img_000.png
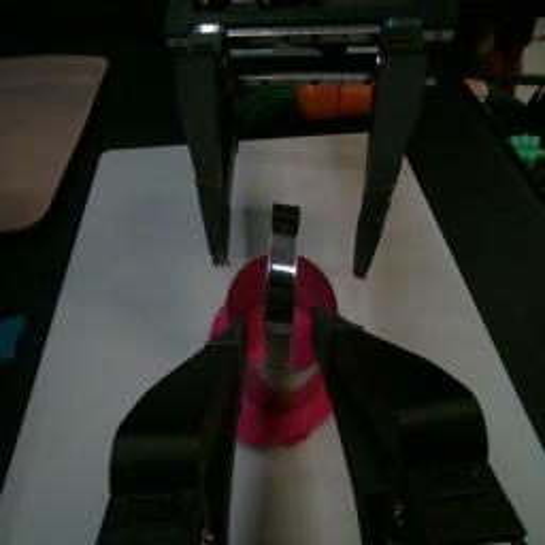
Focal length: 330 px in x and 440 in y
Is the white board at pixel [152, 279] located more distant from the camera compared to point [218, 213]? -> yes
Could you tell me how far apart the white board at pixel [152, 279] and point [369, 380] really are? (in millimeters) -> about 181 mm
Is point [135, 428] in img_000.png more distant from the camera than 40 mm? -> yes
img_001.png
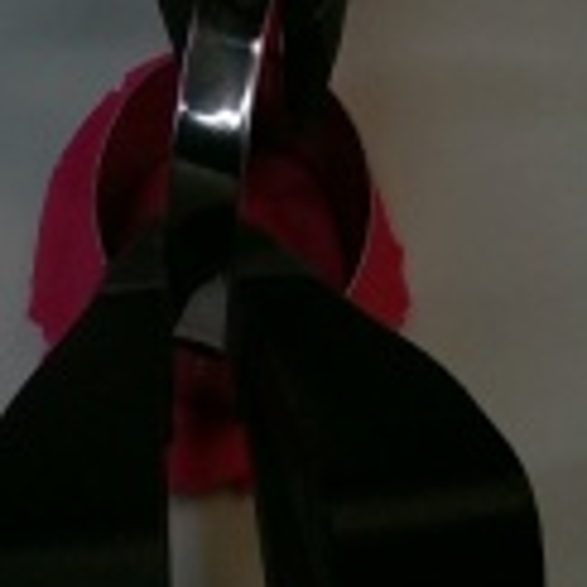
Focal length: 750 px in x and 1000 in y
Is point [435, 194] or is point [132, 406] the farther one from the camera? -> point [435, 194]
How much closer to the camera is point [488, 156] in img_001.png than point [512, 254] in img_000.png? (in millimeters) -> 62 mm
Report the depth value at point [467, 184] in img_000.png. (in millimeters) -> about 285 mm
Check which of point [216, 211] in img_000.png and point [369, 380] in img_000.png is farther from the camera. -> point [216, 211] in img_000.png
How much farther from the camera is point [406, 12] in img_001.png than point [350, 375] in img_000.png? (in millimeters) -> 90 mm
